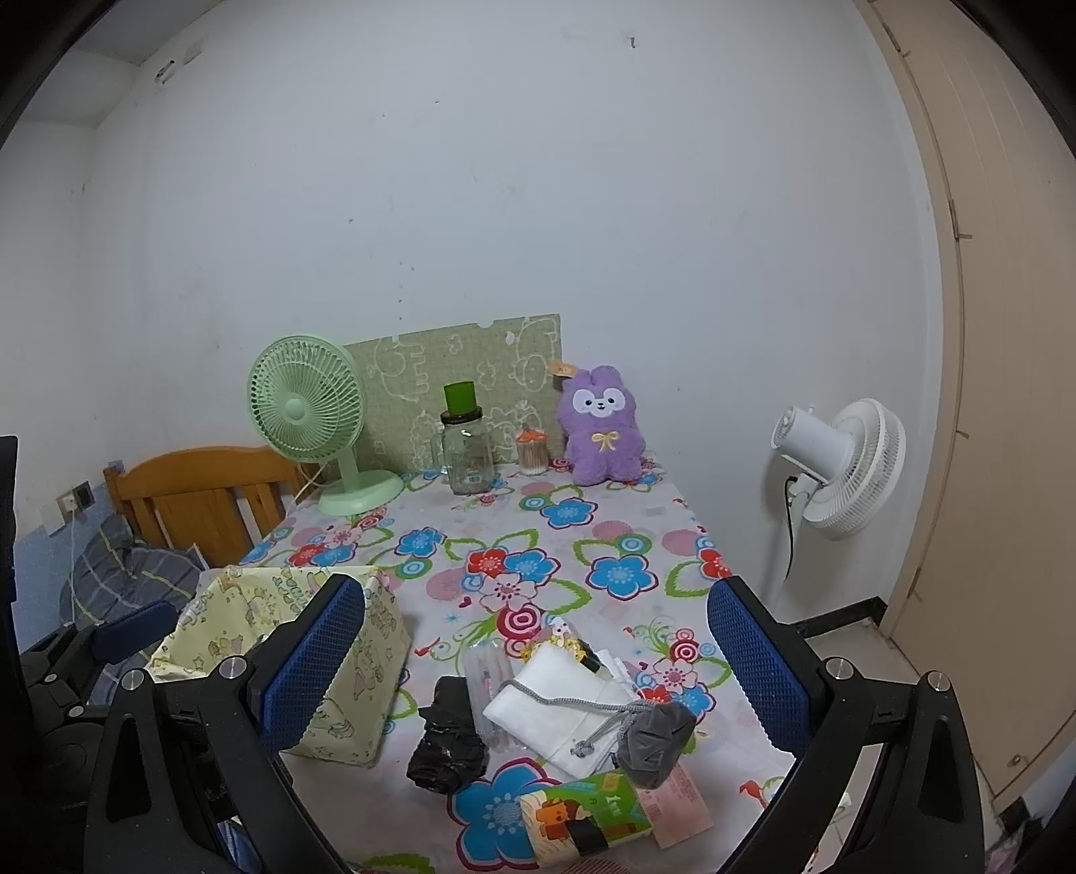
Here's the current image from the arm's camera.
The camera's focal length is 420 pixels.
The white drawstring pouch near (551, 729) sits 236 millimeters from the camera.
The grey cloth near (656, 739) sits 201 millimeters from the camera.
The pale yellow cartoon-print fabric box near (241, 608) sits 343 millimeters from the camera.
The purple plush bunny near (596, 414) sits 697 millimeters from the camera.
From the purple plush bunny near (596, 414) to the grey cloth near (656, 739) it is 555 millimeters.
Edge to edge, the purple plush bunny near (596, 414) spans 123 millimeters.
